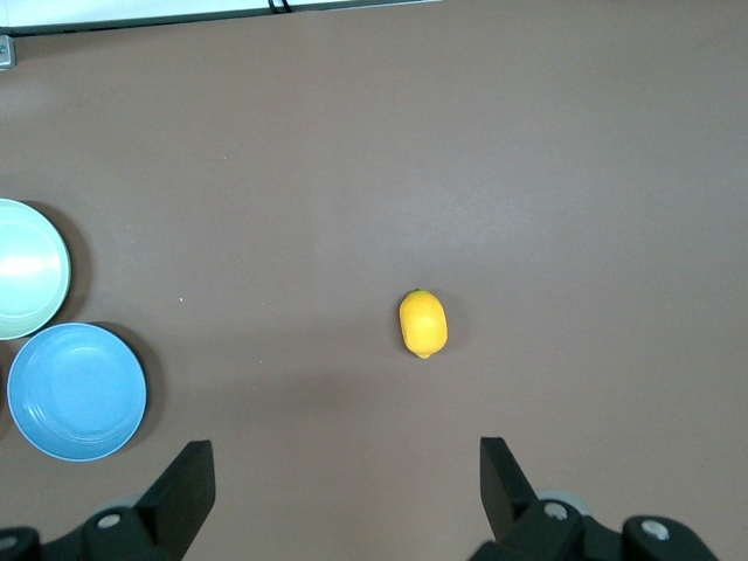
### how far do I still have to push forward to be even with the lemon near x=422, y=310
a. 0.215 m
b. 0.843 m
c. 0.426 m
c.

### State the lateral offset of the lemon near x=422, y=310 with respect to the gripper tips.
a. right: 0.074 m
b. left: 0.074 m
a.

